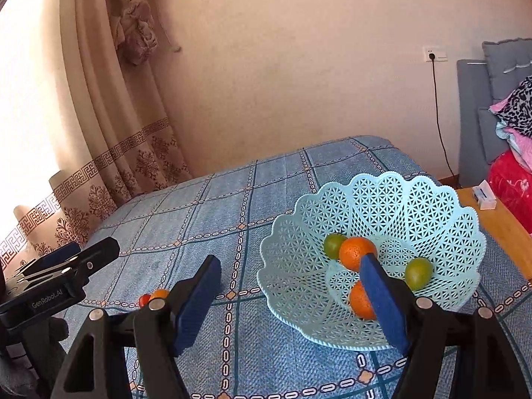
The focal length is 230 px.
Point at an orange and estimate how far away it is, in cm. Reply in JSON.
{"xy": [353, 247], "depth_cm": 21.4}
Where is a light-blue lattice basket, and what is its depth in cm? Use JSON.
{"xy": [412, 218], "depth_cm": 24.5}
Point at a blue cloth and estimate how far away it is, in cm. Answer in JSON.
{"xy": [251, 375], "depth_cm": 16.4}
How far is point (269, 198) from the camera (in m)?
0.41
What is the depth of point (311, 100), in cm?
110.2
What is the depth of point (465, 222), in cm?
17.5
